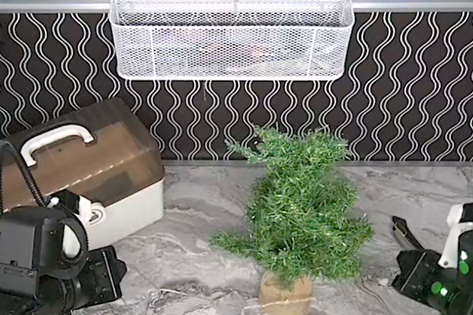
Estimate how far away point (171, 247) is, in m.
1.090
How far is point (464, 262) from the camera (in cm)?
58.9
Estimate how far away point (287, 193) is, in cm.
72.2
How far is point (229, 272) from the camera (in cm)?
104.8
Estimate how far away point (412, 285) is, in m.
0.694
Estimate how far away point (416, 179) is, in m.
1.202
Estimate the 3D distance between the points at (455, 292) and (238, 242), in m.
0.345
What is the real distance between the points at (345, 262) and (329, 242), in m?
0.038
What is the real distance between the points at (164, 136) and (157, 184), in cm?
24.8
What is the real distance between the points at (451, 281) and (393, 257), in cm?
41.7
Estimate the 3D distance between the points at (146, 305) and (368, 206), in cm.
51.2
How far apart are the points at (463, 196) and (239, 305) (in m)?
0.563
